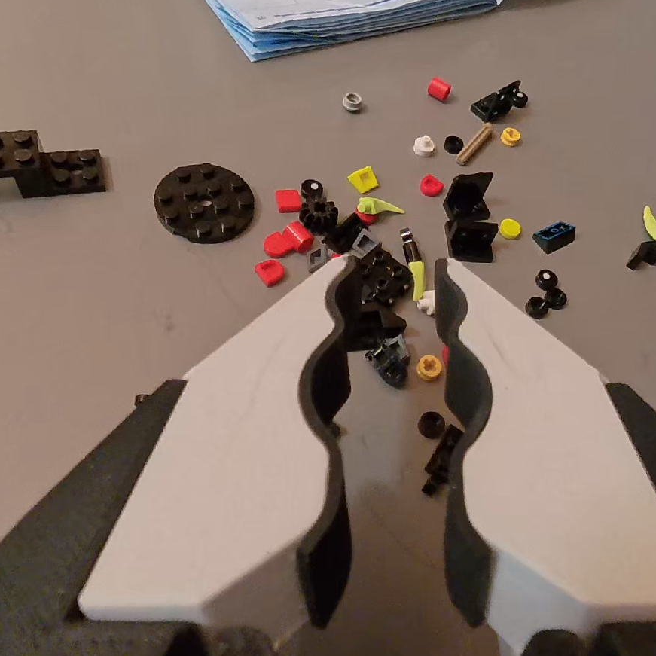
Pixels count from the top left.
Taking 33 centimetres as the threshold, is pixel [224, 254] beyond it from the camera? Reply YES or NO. NO.
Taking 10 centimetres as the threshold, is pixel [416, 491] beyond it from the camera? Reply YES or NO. YES.
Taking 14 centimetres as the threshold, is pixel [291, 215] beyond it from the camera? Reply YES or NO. YES.
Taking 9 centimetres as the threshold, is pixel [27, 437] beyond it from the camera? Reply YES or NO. YES.
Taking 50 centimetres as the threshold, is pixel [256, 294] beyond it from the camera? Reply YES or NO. NO.
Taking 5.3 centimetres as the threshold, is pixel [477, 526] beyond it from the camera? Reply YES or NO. YES.
